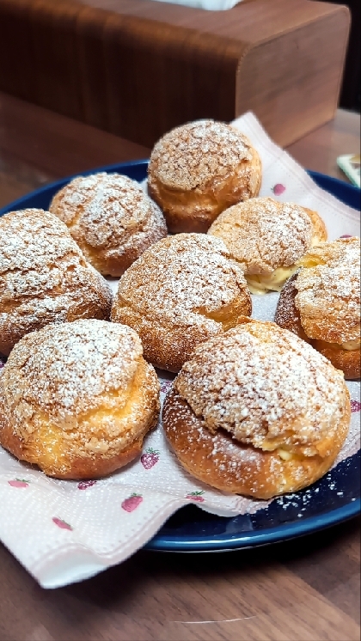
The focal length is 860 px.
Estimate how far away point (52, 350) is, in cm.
37.5
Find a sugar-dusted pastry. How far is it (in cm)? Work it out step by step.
Location: (257, 412)
Edges: (162, 413), (350, 412)
Span in the image = √((350 − 162)² + (413 − 412)²) = 188 px
True span ≈ 7.8 cm
Distance = focal length × true span ÷ span in the image = 860 × 7.8 ÷ 188 = 35.7 cm
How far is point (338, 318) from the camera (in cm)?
38.9
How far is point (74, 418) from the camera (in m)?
0.36
